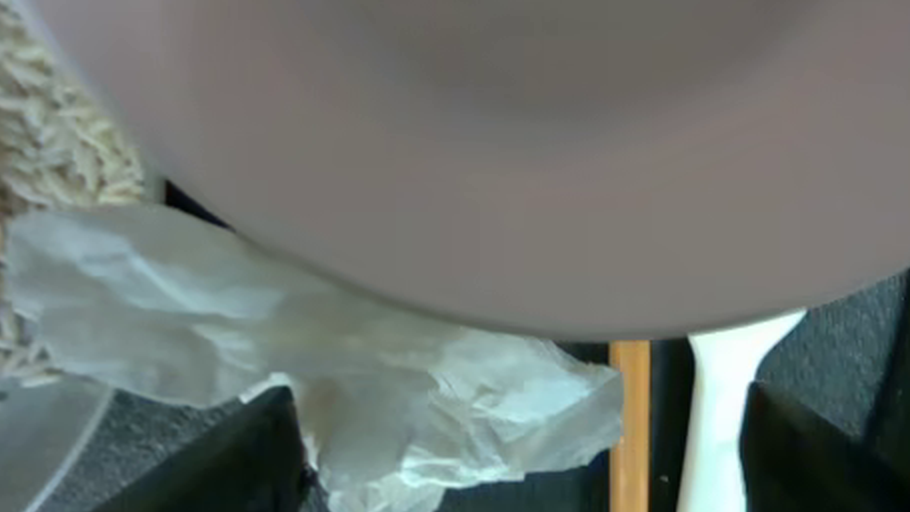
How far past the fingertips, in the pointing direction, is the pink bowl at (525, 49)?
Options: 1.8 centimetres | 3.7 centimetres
3.7 centimetres
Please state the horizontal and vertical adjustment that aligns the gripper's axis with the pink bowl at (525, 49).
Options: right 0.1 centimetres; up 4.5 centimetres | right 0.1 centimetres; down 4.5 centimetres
right 0.1 centimetres; up 4.5 centimetres
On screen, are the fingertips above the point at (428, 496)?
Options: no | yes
yes
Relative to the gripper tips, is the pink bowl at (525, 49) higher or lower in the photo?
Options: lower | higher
higher
